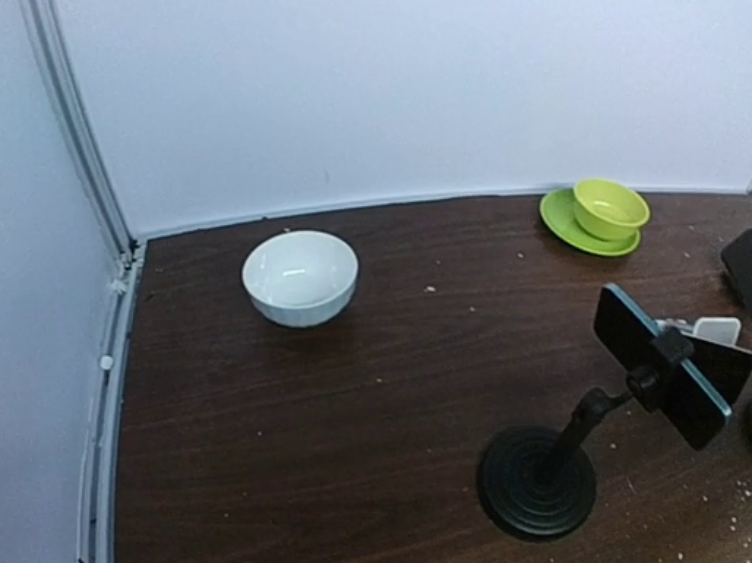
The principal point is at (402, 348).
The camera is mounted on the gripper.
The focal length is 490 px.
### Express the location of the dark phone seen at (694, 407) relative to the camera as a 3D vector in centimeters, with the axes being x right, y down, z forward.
21.4, 4.4, 31.9

